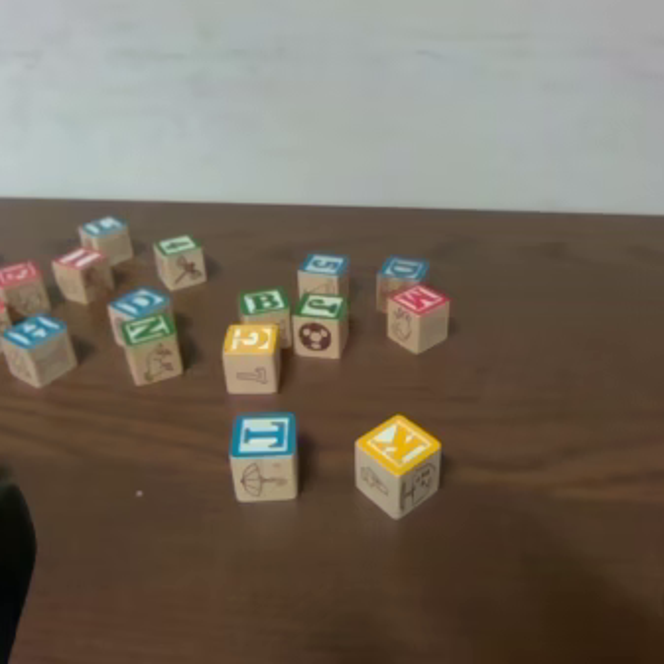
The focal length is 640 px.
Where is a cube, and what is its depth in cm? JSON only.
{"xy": [397, 450], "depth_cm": 29.9}
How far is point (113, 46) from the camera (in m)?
0.575
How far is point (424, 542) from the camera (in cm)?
29.0
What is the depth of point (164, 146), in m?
0.620
